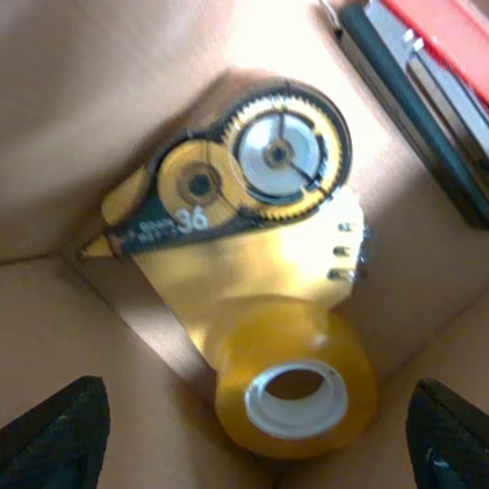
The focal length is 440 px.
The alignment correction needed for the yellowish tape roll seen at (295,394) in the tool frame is 1.5 cm right and 4.2 cm down.
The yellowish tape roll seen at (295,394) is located 6.2 cm from the end effector's fingertips.
